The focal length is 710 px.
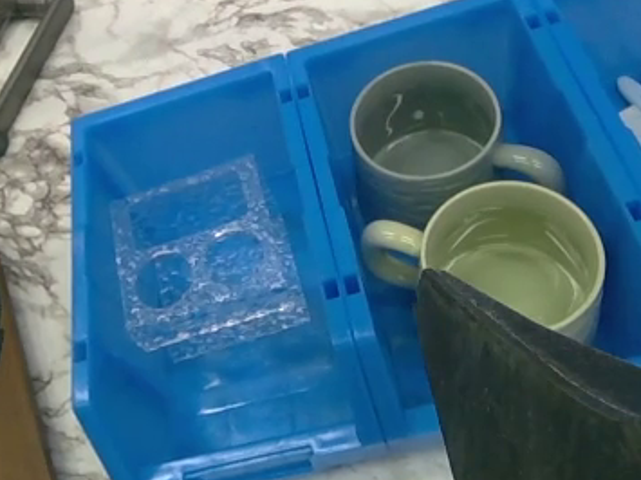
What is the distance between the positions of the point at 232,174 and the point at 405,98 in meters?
0.126

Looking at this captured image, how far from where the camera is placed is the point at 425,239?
0.397 m

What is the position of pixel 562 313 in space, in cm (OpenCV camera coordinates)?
(13.8, 4.1, 42.8)

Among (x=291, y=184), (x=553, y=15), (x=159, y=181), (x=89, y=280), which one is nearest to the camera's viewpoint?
(x=89, y=280)

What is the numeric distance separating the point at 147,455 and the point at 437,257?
0.675ft

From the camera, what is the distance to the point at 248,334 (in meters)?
0.466

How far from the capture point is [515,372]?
0.332 ft

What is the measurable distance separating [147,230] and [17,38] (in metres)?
0.380

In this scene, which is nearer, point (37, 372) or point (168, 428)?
point (168, 428)

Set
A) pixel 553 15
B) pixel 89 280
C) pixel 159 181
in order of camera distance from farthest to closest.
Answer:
1. pixel 159 181
2. pixel 553 15
3. pixel 89 280

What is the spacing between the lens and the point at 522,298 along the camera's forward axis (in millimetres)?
449

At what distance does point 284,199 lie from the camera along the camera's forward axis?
0.530 meters

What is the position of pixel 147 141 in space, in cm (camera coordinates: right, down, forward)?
(-11.8, -6.7, 47.2)

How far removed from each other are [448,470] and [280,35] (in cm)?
38.4

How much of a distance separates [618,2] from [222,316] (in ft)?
1.040

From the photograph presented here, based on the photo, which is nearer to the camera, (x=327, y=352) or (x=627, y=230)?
(x=627, y=230)

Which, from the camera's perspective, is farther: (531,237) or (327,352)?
(327,352)

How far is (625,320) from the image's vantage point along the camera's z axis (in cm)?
39.0

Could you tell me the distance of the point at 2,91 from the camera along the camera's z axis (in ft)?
2.044

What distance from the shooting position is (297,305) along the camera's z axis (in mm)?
448

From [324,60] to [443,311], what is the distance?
0.342 metres

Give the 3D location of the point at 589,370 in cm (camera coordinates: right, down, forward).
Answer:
(3.4, 1.6, 9.5)

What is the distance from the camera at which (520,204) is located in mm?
411
